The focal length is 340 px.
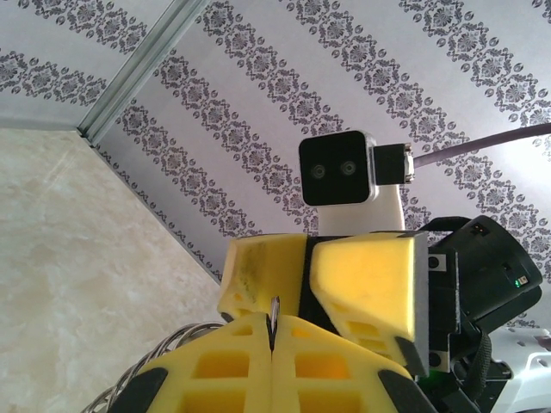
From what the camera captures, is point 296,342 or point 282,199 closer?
point 296,342

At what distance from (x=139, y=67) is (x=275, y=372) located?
73.5 centimetres

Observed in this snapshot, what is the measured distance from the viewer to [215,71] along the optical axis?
0.666 metres

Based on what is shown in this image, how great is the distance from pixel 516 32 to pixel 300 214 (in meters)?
0.479

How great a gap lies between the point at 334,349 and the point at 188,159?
2.216 feet

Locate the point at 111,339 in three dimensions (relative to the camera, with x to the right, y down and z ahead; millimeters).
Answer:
(-184, 151, 390)

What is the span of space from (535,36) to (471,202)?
288 millimetres

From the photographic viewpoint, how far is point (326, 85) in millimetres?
630

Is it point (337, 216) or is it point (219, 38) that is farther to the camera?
point (219, 38)

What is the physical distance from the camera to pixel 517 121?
579 mm

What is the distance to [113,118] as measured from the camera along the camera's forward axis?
717 mm

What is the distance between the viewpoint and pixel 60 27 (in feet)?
1.637

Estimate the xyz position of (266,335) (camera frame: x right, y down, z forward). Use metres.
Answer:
(-0.001, 0.029, 0.078)

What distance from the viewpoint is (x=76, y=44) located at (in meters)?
0.544

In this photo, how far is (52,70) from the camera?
54.8cm

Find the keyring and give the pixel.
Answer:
(274, 317)

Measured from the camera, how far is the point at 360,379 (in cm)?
6.1

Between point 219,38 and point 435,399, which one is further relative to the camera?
point 219,38
